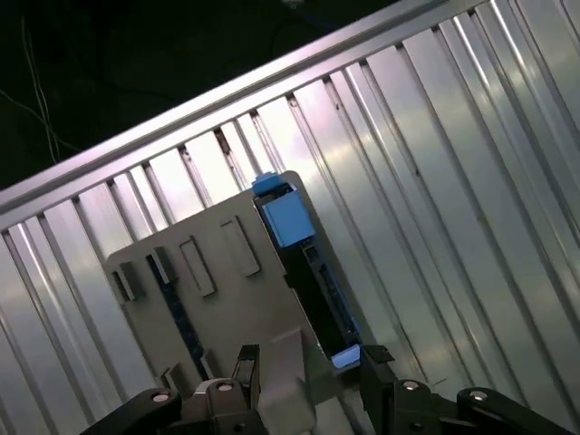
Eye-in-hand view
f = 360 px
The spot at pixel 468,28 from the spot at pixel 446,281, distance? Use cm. about 25.3 cm
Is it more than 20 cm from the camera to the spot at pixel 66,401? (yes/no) yes
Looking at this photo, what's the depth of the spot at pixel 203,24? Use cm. about 118.6 cm
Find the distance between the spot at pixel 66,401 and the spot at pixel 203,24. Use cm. about 117.8 cm
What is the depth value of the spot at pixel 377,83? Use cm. about 35.7 cm
